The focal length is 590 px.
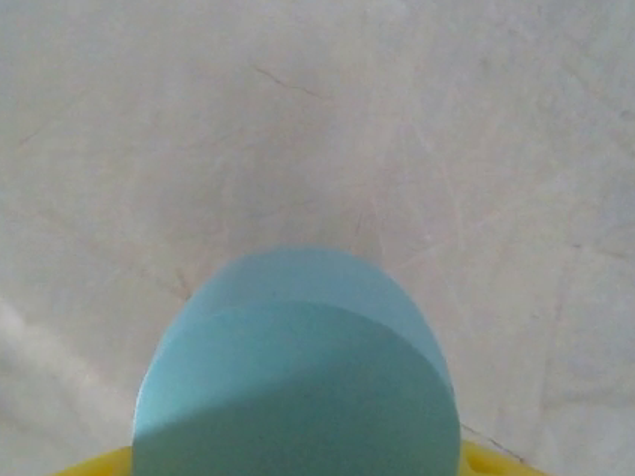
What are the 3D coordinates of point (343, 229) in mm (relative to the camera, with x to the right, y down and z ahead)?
(6, -2, 137)

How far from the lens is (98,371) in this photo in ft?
0.455

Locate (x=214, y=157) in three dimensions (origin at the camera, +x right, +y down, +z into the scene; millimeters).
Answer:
(-23, -18, 130)

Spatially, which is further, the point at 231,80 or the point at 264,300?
the point at 231,80

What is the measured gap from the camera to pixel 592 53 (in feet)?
0.437

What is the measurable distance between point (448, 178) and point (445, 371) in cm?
7.4

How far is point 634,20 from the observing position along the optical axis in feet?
0.434

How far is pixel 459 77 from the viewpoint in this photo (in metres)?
0.132

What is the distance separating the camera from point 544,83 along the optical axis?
0.438 feet

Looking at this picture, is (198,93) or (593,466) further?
(593,466)

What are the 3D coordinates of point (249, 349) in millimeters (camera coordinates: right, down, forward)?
(-7, 12, 63)

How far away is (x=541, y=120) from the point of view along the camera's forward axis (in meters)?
0.135

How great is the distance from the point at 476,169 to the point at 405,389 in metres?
0.083

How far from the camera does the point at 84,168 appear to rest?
5.03 inches

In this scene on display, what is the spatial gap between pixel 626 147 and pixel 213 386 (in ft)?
0.381

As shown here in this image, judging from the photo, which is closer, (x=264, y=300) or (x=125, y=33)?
(x=264, y=300)

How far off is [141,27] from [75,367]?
0.080 metres

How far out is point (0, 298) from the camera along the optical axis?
0.434 feet

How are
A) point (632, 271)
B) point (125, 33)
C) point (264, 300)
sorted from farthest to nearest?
point (632, 271), point (125, 33), point (264, 300)

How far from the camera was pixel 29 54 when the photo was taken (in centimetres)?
12.2

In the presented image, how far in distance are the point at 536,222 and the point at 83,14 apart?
0.111 m

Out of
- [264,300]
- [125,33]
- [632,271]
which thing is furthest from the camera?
[632,271]

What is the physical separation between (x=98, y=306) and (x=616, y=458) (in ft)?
0.453
